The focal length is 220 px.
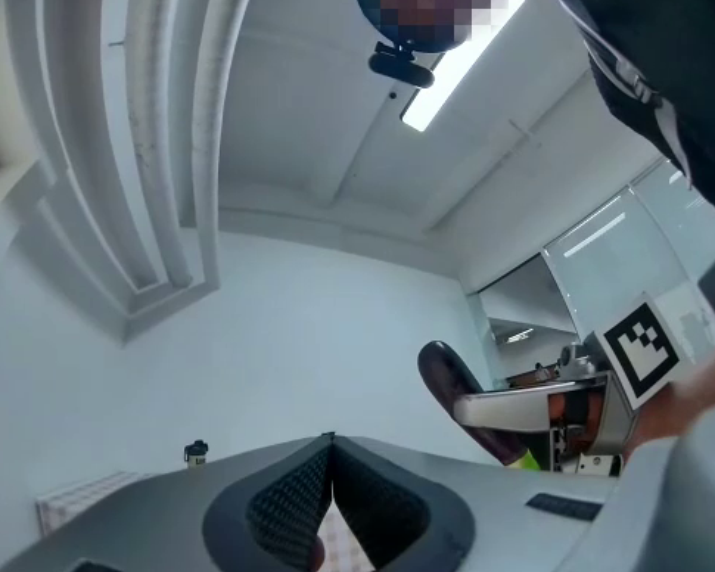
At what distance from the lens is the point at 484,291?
9.259 feet

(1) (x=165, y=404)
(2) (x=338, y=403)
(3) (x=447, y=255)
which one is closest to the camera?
(1) (x=165, y=404)

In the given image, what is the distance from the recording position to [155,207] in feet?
2.43

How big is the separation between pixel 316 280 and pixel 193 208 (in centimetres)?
121.6

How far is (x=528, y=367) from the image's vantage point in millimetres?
3084

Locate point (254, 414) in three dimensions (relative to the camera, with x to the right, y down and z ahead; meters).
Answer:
(-0.584, 0.723, 1.047)

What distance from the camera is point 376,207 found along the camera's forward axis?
2.93 m

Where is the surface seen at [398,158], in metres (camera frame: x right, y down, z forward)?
(0.460, -1.405, 2.333)

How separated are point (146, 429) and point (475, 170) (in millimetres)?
3788

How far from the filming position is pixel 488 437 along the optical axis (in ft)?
0.47

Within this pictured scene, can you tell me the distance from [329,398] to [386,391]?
1.524ft

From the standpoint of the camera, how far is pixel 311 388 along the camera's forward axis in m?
1.29

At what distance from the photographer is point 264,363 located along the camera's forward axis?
123.6cm

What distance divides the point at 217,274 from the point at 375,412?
1.39 meters

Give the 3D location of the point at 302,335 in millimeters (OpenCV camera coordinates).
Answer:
(-371, 333, 1455)

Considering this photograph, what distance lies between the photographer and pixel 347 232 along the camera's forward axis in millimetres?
2427

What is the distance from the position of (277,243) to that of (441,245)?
7.954 feet

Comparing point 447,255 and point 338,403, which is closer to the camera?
point 338,403

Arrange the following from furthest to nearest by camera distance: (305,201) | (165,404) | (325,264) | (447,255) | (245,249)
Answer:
(447,255), (305,201), (325,264), (245,249), (165,404)

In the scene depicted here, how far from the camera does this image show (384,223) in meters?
2.84

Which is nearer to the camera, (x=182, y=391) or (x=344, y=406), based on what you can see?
(x=182, y=391)

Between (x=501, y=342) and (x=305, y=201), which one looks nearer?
(x=305, y=201)

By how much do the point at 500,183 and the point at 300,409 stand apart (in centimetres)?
320.5
